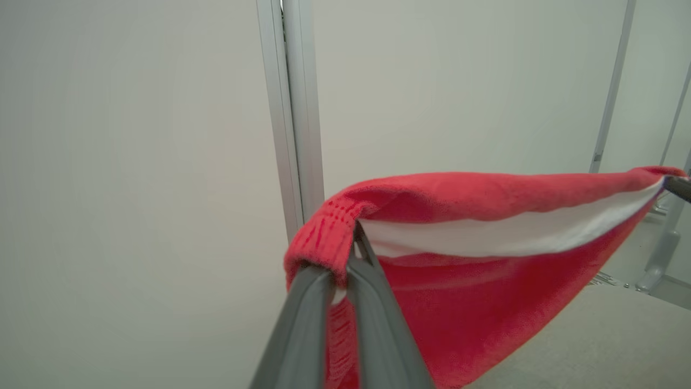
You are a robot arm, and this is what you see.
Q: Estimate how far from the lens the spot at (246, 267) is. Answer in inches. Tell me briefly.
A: In camera coordinates, the spot at (246, 267) has a depth of 16.0 in.
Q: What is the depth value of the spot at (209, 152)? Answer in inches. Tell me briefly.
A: From the lens, the spot at (209, 152) is about 13.1 in away.
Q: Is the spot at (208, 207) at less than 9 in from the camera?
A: No.
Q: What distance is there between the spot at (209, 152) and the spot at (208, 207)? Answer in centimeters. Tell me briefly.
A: From the spot at (209, 152) to the spot at (208, 207) it is 7.3 cm.
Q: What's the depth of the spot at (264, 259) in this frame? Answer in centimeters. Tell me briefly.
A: The z-distance from the camera to the spot at (264, 259) is 41.8 cm.
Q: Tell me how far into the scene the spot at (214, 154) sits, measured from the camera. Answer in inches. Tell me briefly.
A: Relative to the camera, the spot at (214, 154) sits at a depth of 13.2 in.
